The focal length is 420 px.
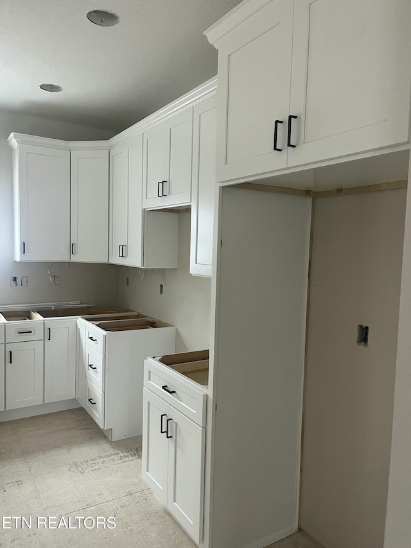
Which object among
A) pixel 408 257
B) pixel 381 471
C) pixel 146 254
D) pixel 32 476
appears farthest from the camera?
pixel 146 254

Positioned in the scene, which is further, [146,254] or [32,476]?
[146,254]

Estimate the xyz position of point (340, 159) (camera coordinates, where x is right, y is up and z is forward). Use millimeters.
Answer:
(421, 360, 1327)

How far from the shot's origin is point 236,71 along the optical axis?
5.86ft

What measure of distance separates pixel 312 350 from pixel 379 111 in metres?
1.34

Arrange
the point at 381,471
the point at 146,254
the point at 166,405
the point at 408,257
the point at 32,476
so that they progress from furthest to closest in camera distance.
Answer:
1. the point at 146,254
2. the point at 32,476
3. the point at 166,405
4. the point at 381,471
5. the point at 408,257

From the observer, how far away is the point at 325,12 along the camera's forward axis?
1351mm

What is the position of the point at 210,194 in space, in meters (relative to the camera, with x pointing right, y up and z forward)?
(0.03, 0.45, 2.40)

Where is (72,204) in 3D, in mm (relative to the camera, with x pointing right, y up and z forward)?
(-1249, 653, 3994)

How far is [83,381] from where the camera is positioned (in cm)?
372

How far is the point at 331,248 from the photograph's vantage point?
2.10 meters

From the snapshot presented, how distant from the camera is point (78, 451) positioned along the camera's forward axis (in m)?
3.15

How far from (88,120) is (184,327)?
7.57ft

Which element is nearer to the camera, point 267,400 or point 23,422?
point 267,400

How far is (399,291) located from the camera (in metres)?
1.80

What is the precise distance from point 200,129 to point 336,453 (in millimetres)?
1901

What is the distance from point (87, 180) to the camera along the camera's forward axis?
155 inches

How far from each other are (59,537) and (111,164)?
288 cm

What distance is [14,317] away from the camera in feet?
13.3

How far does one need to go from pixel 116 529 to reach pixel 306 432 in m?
1.17

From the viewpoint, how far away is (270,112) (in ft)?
5.25

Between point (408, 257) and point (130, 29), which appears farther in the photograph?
point (130, 29)

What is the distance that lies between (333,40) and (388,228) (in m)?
0.84
